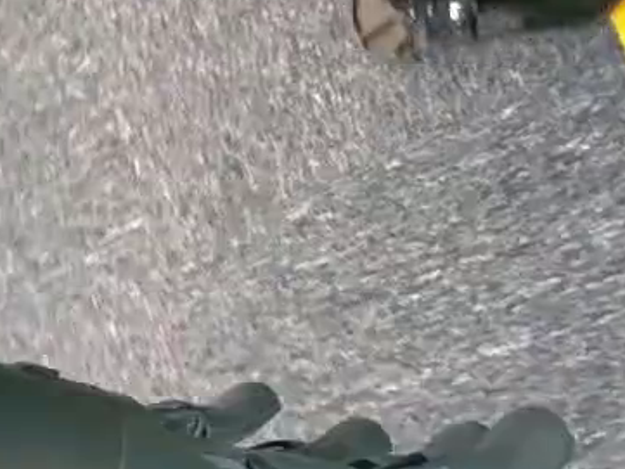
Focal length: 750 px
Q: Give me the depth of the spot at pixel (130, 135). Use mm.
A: About 630 mm.
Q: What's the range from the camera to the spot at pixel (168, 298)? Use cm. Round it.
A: About 61 cm.
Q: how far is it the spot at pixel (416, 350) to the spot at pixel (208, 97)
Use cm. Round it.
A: About 25 cm.
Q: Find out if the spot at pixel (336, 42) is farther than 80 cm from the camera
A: Nope.
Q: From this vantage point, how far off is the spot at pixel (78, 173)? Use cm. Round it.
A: About 66 cm.
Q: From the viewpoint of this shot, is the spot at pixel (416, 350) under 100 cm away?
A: Yep.
